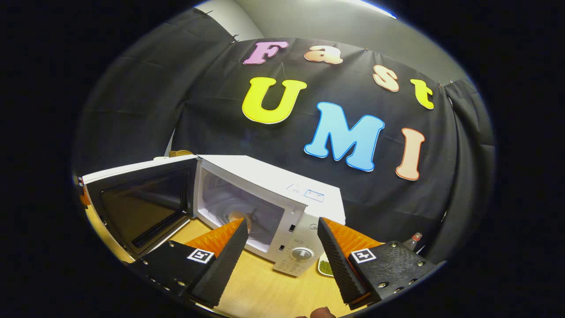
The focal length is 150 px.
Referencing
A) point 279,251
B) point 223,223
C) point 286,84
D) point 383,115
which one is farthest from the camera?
point 286,84

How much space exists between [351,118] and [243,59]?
2.843 ft

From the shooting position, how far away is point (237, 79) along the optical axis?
0.727 metres

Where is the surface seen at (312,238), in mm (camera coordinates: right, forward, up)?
(52, 216, -155)

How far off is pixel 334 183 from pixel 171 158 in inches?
24.38

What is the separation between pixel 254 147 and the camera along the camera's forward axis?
708 mm

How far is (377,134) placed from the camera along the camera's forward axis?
0.552 metres

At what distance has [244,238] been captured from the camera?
0.406ft

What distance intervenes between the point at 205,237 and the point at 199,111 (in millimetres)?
914

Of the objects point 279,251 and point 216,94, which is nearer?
point 279,251

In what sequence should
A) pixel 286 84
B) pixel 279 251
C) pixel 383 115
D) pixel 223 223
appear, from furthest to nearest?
pixel 286 84 → pixel 383 115 → pixel 223 223 → pixel 279 251

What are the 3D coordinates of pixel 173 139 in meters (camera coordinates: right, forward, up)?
(-0.732, 0.727, 0.169)

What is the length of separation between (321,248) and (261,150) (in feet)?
1.898

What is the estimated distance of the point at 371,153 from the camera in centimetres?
56.0

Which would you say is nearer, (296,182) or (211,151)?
(296,182)

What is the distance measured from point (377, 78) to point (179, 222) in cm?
117.4

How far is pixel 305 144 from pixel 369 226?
0.566 metres

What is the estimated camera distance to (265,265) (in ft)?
0.952

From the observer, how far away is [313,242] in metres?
0.216

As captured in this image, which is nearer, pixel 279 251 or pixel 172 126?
pixel 279 251

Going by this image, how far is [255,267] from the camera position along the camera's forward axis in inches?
10.73

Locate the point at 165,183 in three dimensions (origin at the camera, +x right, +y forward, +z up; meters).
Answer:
(-0.277, 0.245, -0.057)

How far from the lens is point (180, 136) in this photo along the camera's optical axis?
2.409ft
